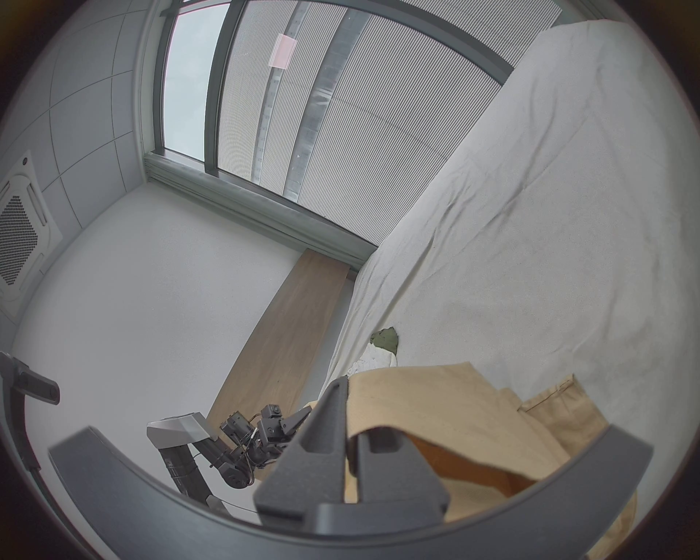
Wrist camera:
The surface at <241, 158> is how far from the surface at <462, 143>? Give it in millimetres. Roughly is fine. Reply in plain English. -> The segment joining the surface at <462, 143> and the surface at <241, 158> has a length of 1517 millimeters.
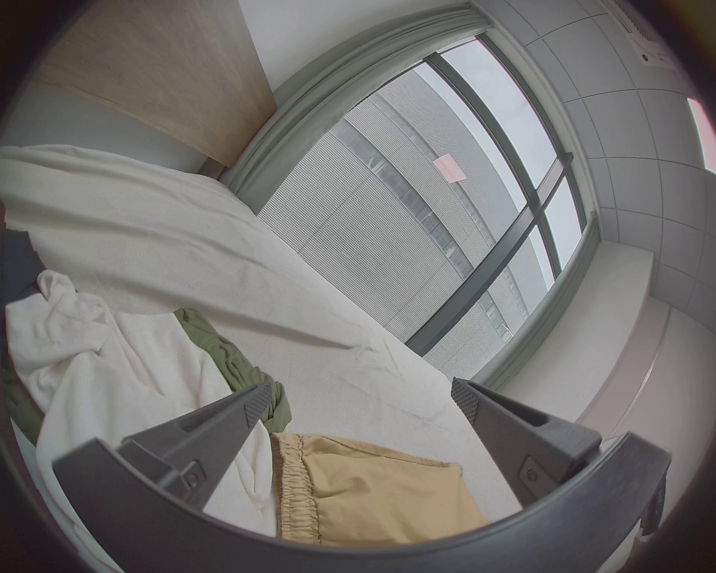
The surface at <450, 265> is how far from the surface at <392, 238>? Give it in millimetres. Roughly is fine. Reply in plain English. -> The segment joining the surface at <392, 238> and the surface at <450, 265> has a length of 487 millimeters.
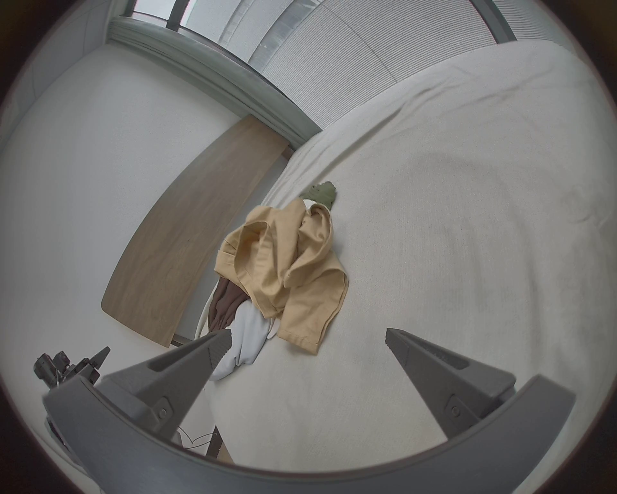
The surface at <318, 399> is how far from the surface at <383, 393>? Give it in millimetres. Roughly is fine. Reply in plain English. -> The segment joining the surface at <383, 393> and the surface at <318, 399> has a length of 80 millimeters.
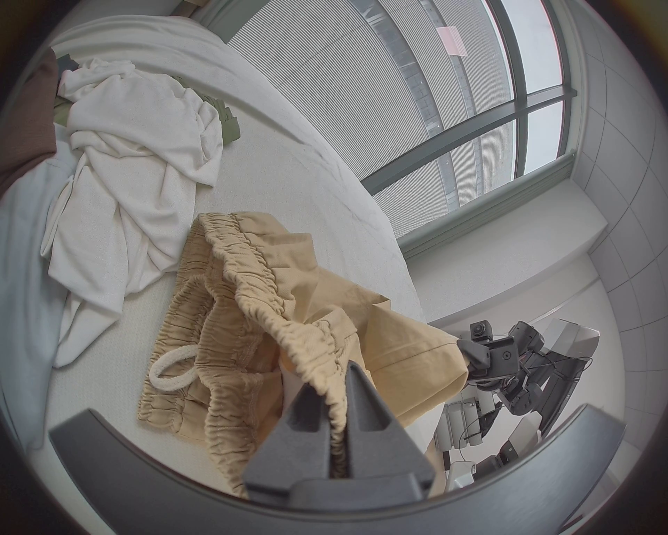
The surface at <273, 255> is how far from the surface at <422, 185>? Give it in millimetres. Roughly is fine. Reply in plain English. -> The segment joining the surface at <422, 185> and the surface at <273, 255> has a length of 1645 millimeters.
